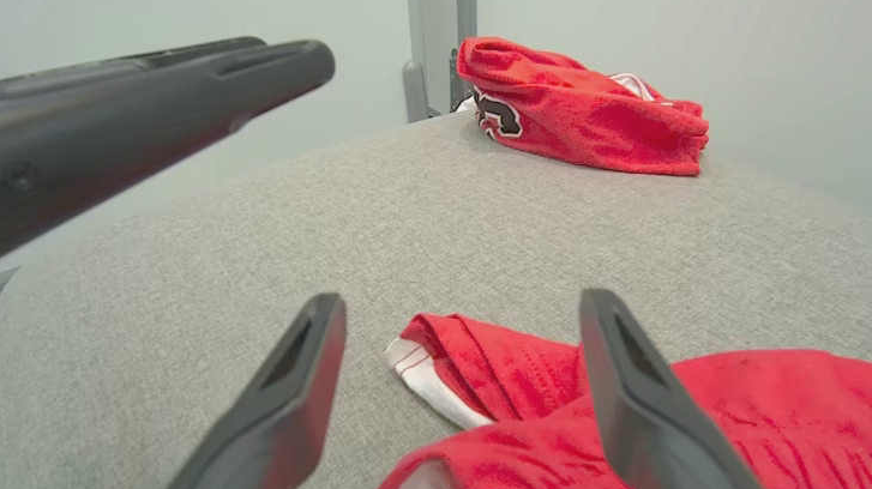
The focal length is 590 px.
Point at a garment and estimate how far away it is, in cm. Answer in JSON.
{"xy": [576, 115], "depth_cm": 40.3}
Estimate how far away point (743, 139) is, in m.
0.735
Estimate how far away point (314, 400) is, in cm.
8.9
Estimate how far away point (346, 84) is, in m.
1.066
